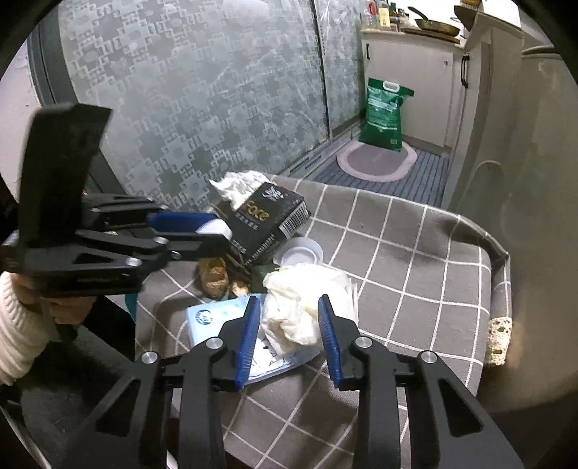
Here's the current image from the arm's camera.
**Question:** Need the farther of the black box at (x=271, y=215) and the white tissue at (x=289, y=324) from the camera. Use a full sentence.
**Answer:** Of the black box at (x=271, y=215) and the white tissue at (x=289, y=324), the one sitting further away is the black box.

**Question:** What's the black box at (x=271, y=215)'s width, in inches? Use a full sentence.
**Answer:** A grasp on the black box at (x=271, y=215) requires a jaw opening of about 2.6 in.

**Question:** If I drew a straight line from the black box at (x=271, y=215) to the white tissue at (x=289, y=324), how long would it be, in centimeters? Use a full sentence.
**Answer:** As the crow flies, the black box at (x=271, y=215) to the white tissue at (x=289, y=324) is 9.0 cm.

